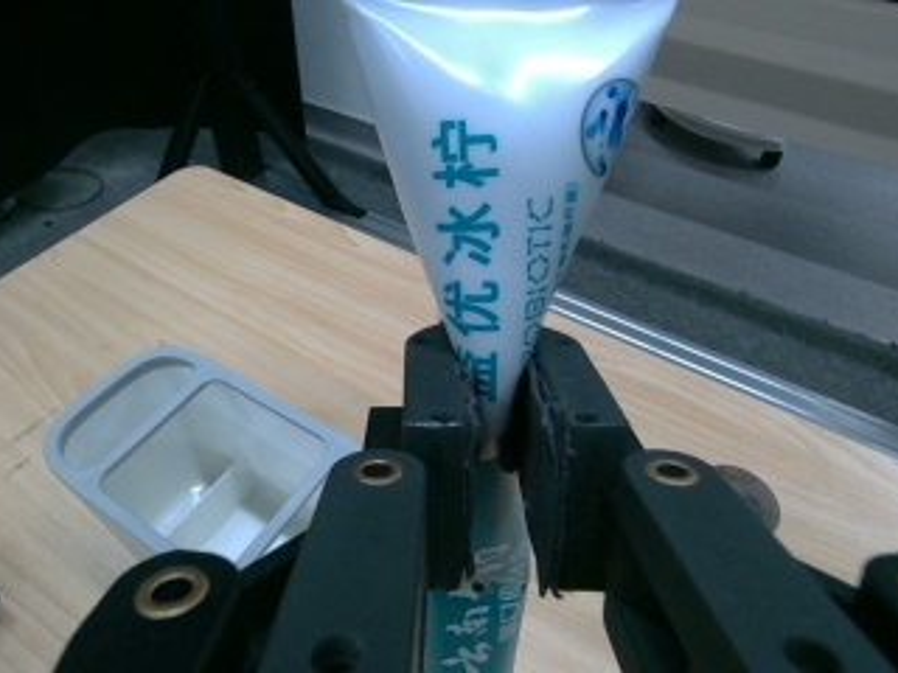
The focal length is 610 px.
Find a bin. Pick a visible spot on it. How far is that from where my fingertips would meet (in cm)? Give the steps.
Where the fingertips would meet: pixel (482, 371), depth ≈ 11.2 cm
Bin: pixel (189, 455), depth ≈ 29.4 cm
Ahead = object depth - fingertip depth = 29.4 - 11.2 = 18.2 cm
Right of the fingertips ≈ -12.7 cm
Down from the fingertips ≈ 5.1 cm
Total distance = √(ahead² + right² + down²) = √(18.2² + (-12.7)² + 5.1²) = 22.8 cm
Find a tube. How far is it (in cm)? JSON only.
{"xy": [500, 180], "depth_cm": 7.1}
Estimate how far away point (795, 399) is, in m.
1.080
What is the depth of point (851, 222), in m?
1.520
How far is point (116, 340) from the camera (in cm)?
44.2
